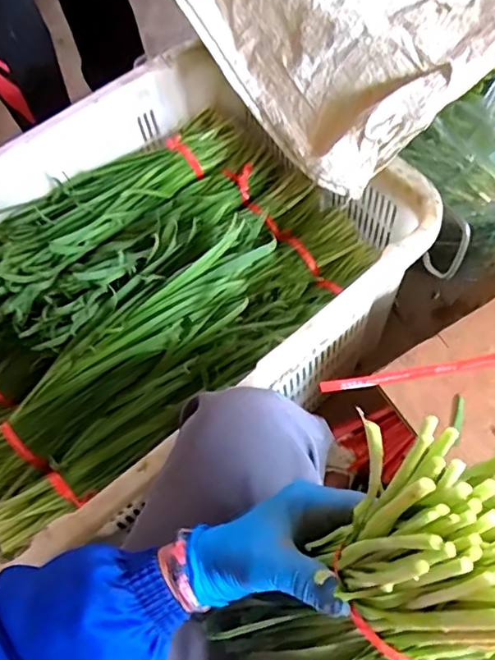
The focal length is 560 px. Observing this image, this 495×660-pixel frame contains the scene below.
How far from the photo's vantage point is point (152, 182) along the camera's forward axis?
836 millimetres

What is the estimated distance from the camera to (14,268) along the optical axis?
729 millimetres

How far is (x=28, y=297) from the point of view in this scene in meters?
0.728

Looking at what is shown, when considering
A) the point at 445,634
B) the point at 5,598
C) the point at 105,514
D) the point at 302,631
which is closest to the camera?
the point at 445,634

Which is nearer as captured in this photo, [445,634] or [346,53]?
[445,634]

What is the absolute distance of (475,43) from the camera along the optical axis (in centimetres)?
60.8

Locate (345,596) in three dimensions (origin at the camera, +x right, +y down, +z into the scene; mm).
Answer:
(49, 135, 264)

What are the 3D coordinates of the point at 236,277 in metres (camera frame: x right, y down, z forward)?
(-0.010, -0.057, 0.698)

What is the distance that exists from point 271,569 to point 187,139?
2.317 ft

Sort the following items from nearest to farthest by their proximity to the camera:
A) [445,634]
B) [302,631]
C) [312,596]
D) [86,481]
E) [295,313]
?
[445,634] → [312,596] → [302,631] → [86,481] → [295,313]

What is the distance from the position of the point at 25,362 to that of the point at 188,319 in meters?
0.255

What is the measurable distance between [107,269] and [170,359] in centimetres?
14.3

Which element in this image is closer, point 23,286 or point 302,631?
point 302,631

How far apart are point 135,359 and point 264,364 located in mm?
168

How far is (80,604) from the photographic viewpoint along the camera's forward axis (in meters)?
0.330

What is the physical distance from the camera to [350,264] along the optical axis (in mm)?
798

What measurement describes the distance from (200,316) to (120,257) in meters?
0.132

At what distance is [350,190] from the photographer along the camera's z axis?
2.393ft

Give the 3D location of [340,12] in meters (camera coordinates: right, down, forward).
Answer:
(0.107, -0.347, 0.668)

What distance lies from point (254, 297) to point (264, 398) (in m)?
0.246

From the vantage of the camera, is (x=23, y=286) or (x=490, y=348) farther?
(x=23, y=286)

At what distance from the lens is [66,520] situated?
51.9 centimetres

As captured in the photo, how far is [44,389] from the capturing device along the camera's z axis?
0.682 m
